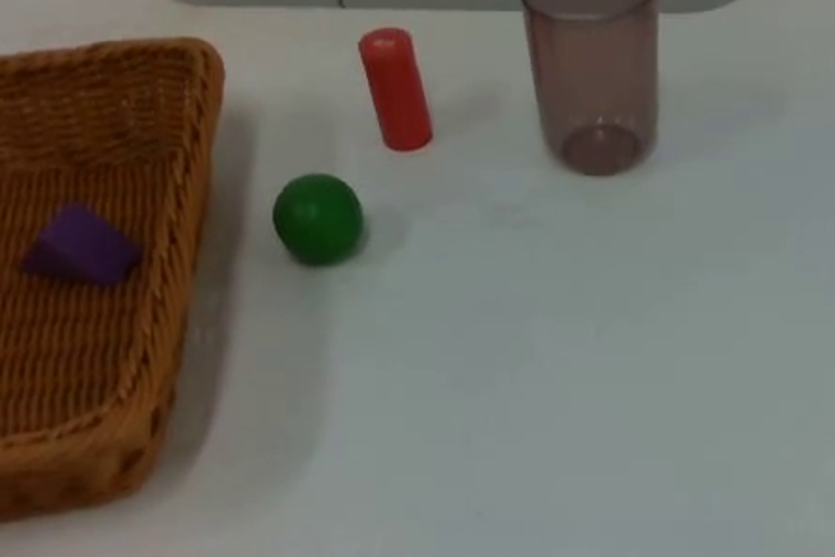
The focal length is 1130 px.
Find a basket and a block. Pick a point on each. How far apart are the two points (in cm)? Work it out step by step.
Basket: pixel (183, 232), depth ≈ 52.5 cm
Block: pixel (86, 249), depth ≈ 56.6 cm
Difference in the image plane ≈ 6.2 cm
Depth difference = 56.6 - 52.5 = 4.1 cm
Total distance = √(difference in the image plane² + depth difference²) = √(6.2² + 4.1²) = 7.4 cm
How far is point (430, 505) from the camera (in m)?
0.484
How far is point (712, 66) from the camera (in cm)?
69.5
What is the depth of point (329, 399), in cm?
53.1
